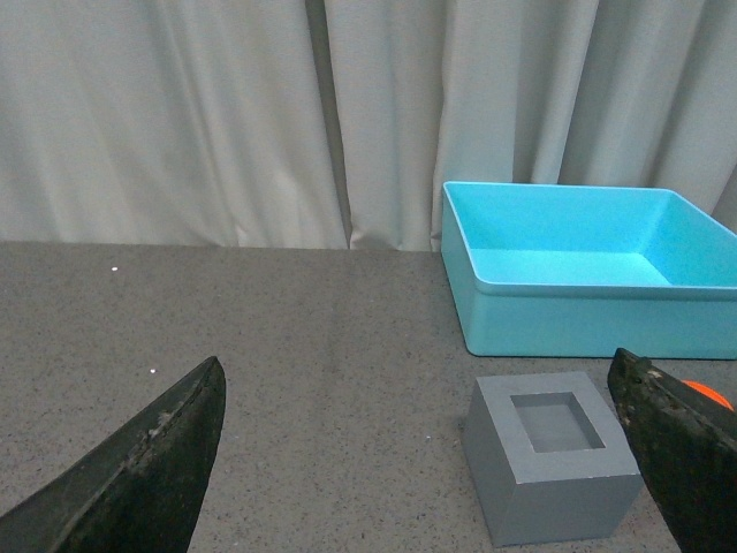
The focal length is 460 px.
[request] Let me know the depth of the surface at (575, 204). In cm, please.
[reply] 64.1 cm.
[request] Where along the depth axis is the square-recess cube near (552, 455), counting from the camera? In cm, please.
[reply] 29.7 cm.
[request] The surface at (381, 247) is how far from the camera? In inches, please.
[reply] 26.0 in.
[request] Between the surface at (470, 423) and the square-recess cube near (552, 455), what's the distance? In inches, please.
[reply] 3.3 in.
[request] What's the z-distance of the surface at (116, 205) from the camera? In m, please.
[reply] 0.633 m.
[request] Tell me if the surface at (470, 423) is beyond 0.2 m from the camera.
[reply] Yep.
